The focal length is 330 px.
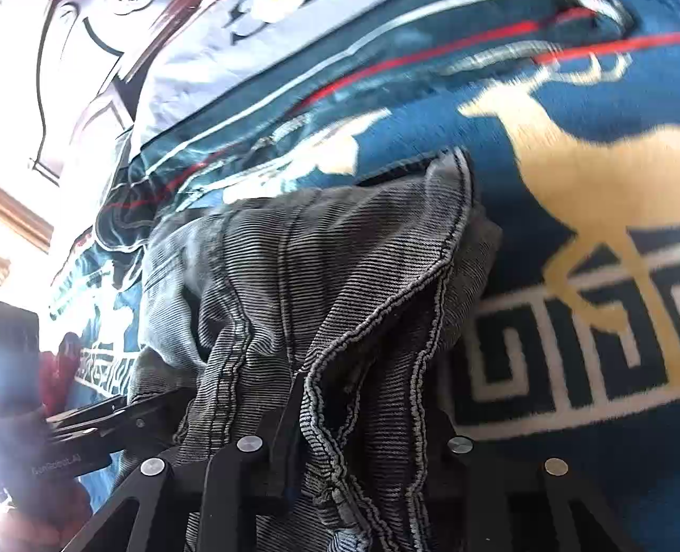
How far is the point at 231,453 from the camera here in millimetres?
71

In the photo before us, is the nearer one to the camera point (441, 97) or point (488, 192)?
point (488, 192)

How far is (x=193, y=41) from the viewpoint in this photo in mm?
359

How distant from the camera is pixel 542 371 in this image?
106 millimetres

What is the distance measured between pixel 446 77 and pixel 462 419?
240 millimetres

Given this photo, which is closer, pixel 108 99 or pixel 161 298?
pixel 161 298

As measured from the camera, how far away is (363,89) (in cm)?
26.3

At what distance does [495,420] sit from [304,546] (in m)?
0.085

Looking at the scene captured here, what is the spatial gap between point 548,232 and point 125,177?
1.869 ft

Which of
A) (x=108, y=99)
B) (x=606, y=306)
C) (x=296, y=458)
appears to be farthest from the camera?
(x=108, y=99)

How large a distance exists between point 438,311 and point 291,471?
0.066m

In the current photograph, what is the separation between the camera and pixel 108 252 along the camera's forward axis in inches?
16.88

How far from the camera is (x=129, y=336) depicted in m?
0.340

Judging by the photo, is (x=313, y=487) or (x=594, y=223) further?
(x=594, y=223)

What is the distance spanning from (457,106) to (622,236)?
0.475ft

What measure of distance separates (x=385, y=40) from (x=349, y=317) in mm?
257

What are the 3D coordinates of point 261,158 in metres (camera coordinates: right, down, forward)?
(-0.083, -0.124, 0.321)

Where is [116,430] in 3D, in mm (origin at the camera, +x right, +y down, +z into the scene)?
(-114, 75, 122)

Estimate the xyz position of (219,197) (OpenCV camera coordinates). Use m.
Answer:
(-0.135, -0.090, 0.342)

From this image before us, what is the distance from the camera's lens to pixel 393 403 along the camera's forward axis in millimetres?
90

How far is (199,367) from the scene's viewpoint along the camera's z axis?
0.159 m

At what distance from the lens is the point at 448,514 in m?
0.060

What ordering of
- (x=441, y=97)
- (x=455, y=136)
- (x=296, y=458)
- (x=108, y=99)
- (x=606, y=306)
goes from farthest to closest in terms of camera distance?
(x=108, y=99)
(x=441, y=97)
(x=455, y=136)
(x=606, y=306)
(x=296, y=458)
